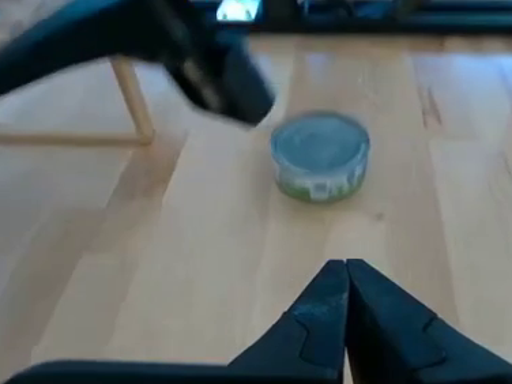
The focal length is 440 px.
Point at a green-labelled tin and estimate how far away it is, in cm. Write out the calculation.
Location: (322, 145)
Edge pixels: (273, 157), (366, 157)
Span in the image = 366 - 273 = 93 px
Actual span ~ 7.7 cm
Distance = focal length * actual span / span in the image = 440 * 7.7 / 93 = 36.4 cm
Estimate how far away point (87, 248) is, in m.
0.34
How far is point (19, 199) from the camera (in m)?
0.38
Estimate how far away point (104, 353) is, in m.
0.28
